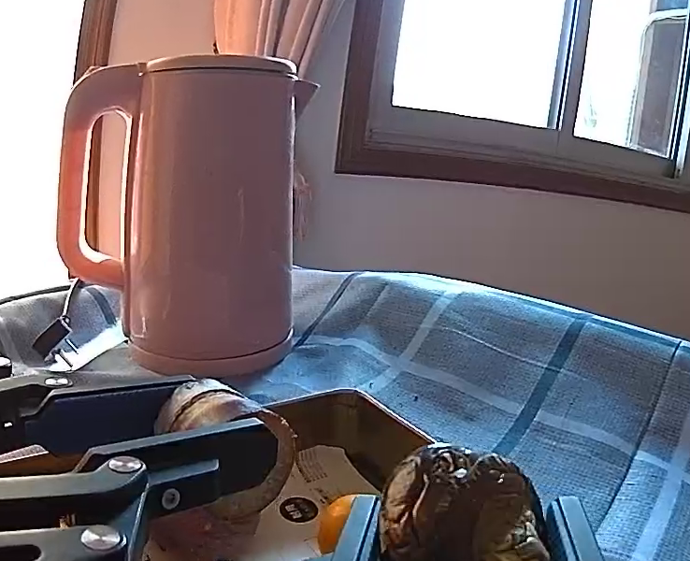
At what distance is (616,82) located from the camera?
1485 mm

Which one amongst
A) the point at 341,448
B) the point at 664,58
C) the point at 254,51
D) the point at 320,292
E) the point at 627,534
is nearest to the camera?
the point at 627,534

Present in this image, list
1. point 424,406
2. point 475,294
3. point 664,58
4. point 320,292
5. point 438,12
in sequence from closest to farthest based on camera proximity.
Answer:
point 424,406 → point 475,294 → point 320,292 → point 438,12 → point 664,58

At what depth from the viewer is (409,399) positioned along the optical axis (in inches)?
14.94

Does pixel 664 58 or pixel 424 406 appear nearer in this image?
pixel 424 406

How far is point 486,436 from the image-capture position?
13.29 inches

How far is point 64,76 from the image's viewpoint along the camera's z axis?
988 mm

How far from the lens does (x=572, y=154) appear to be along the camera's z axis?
1.436m

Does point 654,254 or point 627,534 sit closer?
point 627,534

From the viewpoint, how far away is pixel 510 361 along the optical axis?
388mm

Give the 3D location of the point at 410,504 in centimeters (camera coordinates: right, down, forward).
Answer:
(1.1, 4.1, 9.9)

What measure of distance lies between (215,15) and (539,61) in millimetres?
841

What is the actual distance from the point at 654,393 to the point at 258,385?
271 millimetres

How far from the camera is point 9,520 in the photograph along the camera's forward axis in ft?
0.289

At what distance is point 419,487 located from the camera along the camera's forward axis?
10.0cm

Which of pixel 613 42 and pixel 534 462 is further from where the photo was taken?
pixel 613 42

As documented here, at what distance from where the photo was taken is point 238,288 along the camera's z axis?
1.364 feet

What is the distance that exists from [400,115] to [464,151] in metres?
0.177

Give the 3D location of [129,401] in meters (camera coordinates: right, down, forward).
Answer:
(-0.064, 0.033, 0.157)

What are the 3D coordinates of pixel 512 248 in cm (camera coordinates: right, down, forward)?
(41.2, -8.5, 138.3)

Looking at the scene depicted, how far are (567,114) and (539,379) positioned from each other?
1234 mm

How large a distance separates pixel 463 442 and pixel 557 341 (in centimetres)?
11.4

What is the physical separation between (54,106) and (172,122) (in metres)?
0.808
